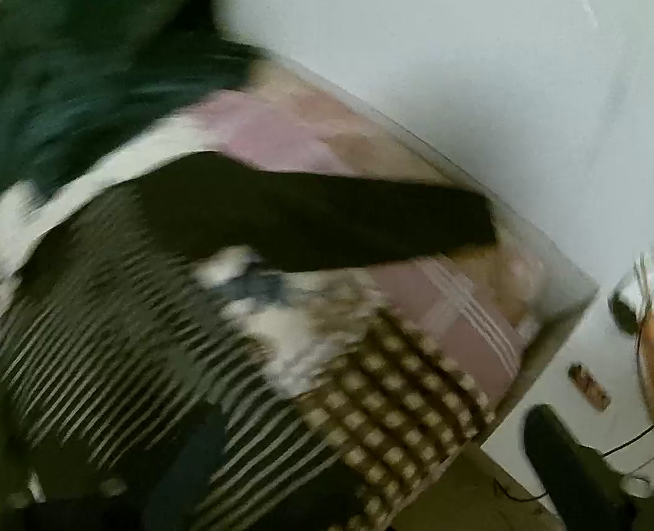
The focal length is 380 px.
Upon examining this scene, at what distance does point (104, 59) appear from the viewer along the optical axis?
1.886 ft

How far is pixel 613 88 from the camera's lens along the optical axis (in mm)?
272

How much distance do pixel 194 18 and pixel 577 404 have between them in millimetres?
868

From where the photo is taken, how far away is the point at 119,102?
583 millimetres

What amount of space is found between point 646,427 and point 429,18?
594mm

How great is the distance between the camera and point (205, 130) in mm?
561

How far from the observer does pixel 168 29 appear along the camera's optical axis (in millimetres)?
563

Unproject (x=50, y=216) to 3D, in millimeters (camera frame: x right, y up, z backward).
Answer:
(-514, 102, -568)

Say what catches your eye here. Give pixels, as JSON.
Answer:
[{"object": "pink cloth", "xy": [457, 320]}]

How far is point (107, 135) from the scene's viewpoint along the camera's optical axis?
0.576 meters

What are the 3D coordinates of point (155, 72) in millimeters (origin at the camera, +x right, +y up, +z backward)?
(-317, 352, -580)

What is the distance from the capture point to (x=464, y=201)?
447 millimetres

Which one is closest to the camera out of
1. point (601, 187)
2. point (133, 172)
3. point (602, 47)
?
point (602, 47)

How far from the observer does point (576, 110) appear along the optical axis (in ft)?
1.075

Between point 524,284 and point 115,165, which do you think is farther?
point 115,165

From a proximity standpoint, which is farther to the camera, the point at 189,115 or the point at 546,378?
the point at 189,115

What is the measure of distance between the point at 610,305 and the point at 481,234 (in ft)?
0.650

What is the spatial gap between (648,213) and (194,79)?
69.4 centimetres
